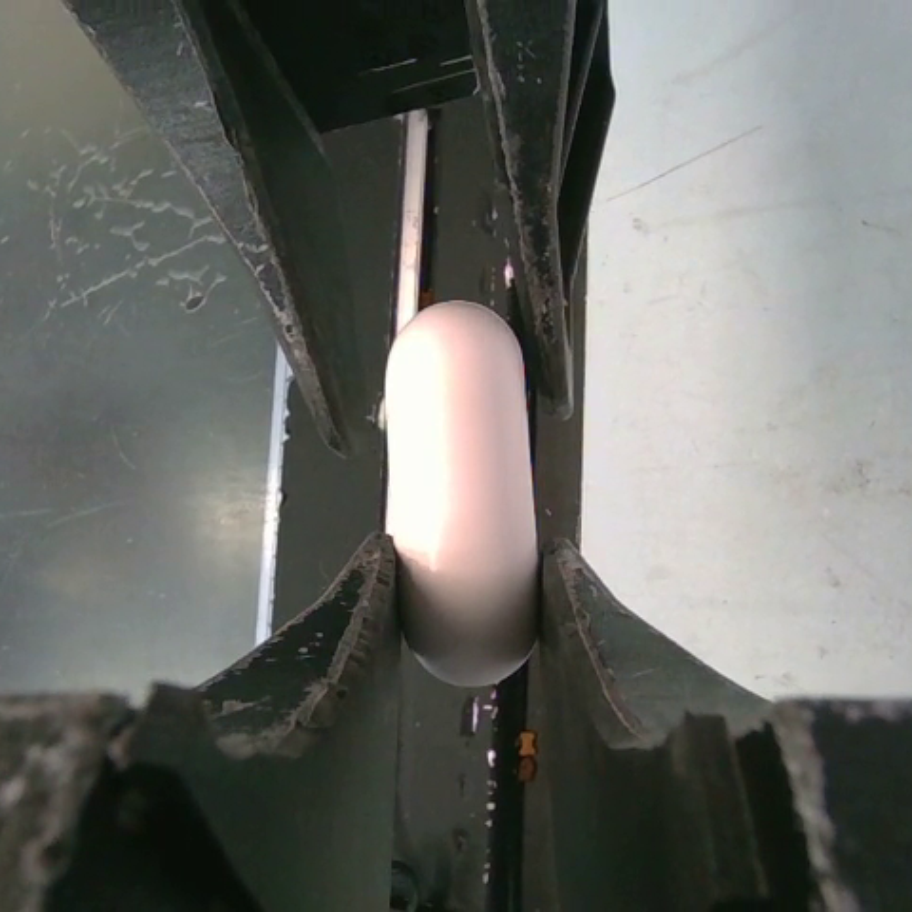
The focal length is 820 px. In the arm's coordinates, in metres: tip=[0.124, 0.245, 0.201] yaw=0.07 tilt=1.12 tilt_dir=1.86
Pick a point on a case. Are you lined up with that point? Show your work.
Case: at (462, 494)
Where the gripper would land, going straight down: (678, 587)
Offset right in the picture: about 0.010 m, after correcting for the viewing angle (in raw pixels, the point is left of the landing spot)
Offset up in the picture: about 0.007 m
Picture right, in the arm's axes = (cos(yaw), sin(yaw)) = (cos(0.07), sin(0.07)) = (0.998, 0.070)
Picture up, in the arm's axes = (-sin(yaw), cos(yaw)) = (-0.070, 0.998)
Move = offset right * picture right + offset up * picture up = 0.010 * (0.998, 0.070) + 0.007 * (-0.070, 0.998) = (0.009, 0.008) m
Target = tip + move = (0.124, 0.245) + (0.009, 0.008) = (0.133, 0.253) m
Length of the move = sqrt(0.009^2 + 0.008^2) = 0.012 m
Lined up (within 0.02 m)? 0.012 < 0.02, so yes
